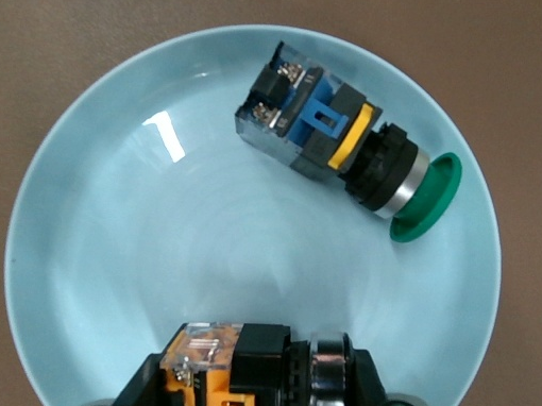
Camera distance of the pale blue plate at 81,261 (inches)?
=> roughly 6.6 inches
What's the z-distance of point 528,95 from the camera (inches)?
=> roughly 6.9 inches
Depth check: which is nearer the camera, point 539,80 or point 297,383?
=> point 297,383
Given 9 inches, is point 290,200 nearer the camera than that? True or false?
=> true
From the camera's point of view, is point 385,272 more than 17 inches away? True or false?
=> false
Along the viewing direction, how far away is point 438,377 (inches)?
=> roughly 6.5 inches
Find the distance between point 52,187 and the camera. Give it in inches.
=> roughly 6.2 inches
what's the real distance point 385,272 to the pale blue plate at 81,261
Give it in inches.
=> roughly 4.9 inches
